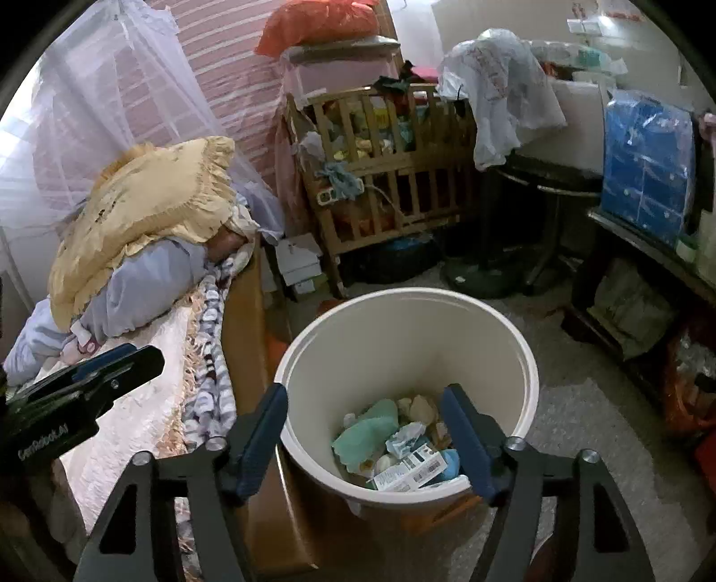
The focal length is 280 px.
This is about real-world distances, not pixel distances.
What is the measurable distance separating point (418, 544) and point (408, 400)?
357mm

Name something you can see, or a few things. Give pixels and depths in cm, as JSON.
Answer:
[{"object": "small box", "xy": [410, 469], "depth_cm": 31.0}]

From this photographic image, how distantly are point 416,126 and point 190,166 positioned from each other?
811 millimetres

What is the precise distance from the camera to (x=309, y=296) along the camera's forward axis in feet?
3.964

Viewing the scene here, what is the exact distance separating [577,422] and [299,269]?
114.7 cm

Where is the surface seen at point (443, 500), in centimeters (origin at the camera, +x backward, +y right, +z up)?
(-15.7, 5.8, -12.8)

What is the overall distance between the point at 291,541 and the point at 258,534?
0.028m

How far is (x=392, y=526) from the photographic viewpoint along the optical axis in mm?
478

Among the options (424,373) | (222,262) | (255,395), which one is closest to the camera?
(255,395)

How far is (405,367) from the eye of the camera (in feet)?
1.356

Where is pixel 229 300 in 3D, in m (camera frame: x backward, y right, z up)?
(-0.448, -0.231, 0.030)

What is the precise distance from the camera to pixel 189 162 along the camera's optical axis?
459 millimetres

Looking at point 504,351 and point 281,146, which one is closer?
point 504,351

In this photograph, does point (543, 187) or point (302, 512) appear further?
point (543, 187)

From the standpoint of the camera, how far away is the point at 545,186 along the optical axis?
2.190 feet

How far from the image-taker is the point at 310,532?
0.162 meters

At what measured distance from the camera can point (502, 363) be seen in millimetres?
283

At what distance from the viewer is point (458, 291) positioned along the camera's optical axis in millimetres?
1071
